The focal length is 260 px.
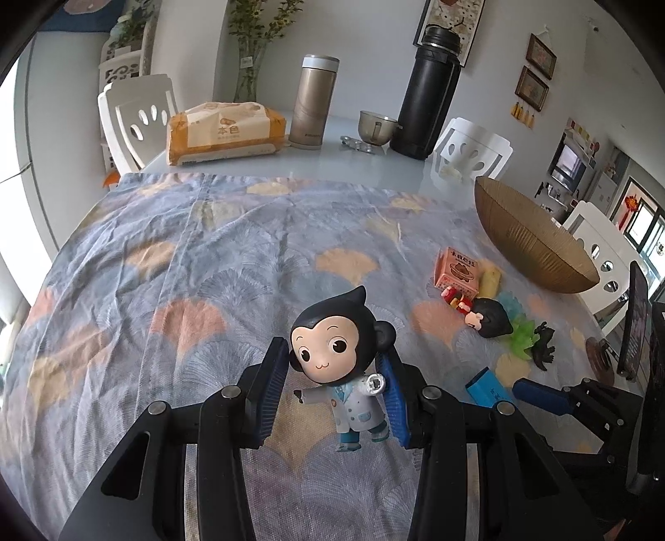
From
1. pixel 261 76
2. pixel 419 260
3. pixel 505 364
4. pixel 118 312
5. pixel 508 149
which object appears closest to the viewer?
pixel 118 312

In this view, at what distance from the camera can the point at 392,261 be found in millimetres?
241

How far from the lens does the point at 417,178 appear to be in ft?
1.52

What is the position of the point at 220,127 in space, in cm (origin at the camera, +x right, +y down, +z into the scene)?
(-16.5, -22.8, 31.4)

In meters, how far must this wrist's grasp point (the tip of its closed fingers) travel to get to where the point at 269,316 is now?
0.06

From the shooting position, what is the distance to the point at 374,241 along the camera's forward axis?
10.20 inches

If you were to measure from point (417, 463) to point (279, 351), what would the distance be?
0.10 meters

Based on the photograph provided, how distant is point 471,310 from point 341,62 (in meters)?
0.98

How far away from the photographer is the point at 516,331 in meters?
0.18

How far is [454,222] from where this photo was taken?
344 mm

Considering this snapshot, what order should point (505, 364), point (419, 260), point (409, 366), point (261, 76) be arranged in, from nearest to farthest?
point (409, 366), point (505, 364), point (419, 260), point (261, 76)

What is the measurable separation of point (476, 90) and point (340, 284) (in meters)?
1.25

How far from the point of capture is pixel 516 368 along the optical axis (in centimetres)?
17.2

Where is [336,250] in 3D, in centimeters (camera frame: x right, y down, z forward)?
(0.6, -2.5, 23.4)

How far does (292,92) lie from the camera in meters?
0.77

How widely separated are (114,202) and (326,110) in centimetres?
40.0

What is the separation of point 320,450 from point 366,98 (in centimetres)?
108.2

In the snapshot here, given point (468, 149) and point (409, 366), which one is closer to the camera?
point (409, 366)

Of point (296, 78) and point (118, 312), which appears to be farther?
point (296, 78)

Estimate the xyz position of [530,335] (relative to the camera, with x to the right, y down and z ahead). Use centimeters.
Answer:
(18.5, 5.3, 17.7)

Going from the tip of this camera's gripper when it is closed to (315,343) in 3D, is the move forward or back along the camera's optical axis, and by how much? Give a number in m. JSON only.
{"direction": "back", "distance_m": 0.031}

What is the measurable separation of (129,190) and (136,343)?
0.24 meters

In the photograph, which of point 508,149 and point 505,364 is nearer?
point 505,364

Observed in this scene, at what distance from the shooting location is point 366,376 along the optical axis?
0.10 m

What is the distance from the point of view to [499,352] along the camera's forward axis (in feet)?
0.60

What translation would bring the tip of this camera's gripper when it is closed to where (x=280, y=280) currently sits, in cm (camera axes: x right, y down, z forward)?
(-3.7, -3.3, 6.2)

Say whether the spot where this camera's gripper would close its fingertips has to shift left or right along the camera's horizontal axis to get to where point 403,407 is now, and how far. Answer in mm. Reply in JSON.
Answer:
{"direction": "right", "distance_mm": 24}
